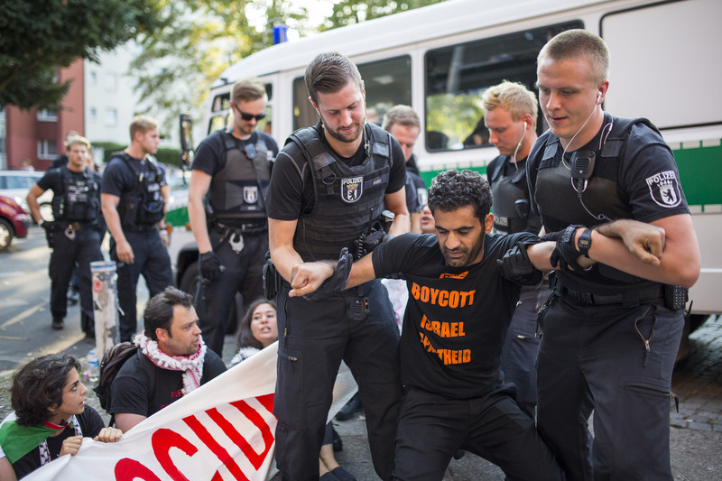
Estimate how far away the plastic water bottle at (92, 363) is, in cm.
489.8
